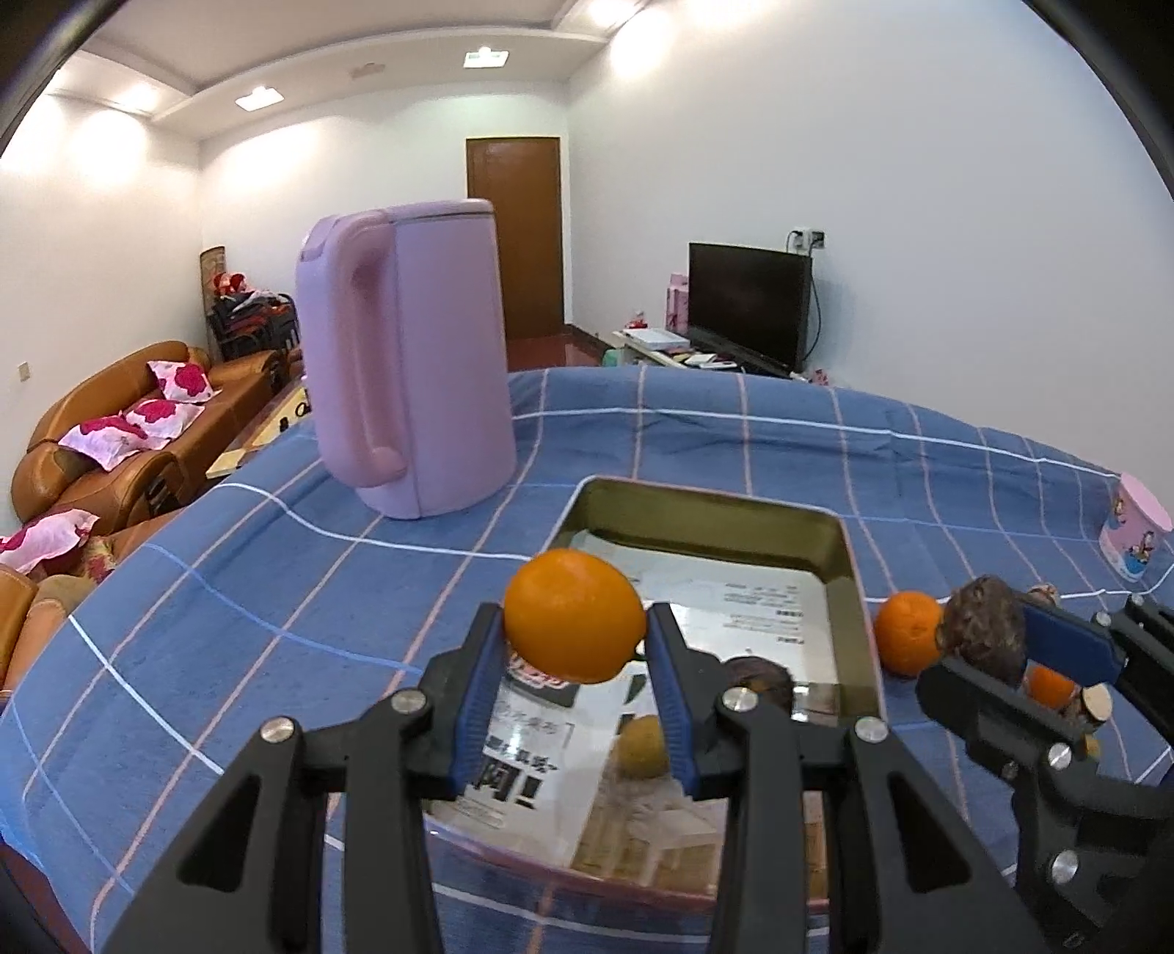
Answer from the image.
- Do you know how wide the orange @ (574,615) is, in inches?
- Around 1.4 in across.
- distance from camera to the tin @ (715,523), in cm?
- About 24.5 cm.
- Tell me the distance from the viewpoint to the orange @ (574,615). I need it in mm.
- Estimated at 105 mm.
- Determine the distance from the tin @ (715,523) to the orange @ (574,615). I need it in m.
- approx 0.162 m
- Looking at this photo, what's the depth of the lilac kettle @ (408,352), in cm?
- Its depth is about 24.7 cm.
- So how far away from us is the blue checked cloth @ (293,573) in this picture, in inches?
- Depth: 9.6 in.
